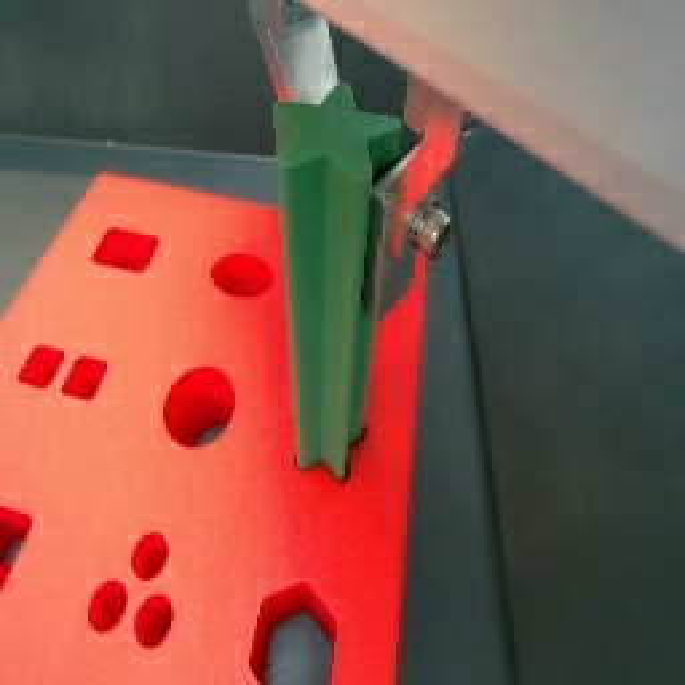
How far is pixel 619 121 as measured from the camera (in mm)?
63

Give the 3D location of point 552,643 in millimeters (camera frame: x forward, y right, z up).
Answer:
(192, 101, -105)

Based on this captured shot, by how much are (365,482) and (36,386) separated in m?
0.177

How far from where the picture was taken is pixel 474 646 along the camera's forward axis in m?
0.211

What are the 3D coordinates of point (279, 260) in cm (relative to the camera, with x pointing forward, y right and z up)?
(25.7, -3.4, 3.8)

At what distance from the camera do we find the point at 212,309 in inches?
9.35

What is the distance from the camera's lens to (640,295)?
215 millimetres

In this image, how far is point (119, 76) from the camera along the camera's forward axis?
0.354 meters

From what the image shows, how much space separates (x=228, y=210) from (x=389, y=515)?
0.585 feet

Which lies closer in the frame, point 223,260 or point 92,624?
point 92,624

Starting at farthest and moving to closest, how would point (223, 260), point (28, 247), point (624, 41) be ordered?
point (28, 247), point (223, 260), point (624, 41)

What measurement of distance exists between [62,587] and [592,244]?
0.981 feet

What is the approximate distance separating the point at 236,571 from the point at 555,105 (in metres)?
0.167

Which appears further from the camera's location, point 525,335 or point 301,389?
point 525,335

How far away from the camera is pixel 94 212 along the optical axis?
0.269 m

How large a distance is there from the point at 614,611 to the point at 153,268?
0.882ft

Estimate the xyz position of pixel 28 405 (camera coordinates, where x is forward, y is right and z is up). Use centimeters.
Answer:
(20.6, -15.3, -2.4)

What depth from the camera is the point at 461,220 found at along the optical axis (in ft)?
1.116

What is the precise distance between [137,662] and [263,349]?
0.118m

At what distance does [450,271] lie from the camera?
326mm

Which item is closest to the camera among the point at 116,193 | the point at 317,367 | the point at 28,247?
the point at 317,367

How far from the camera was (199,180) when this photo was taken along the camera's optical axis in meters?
0.366

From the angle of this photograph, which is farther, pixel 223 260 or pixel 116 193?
pixel 116 193
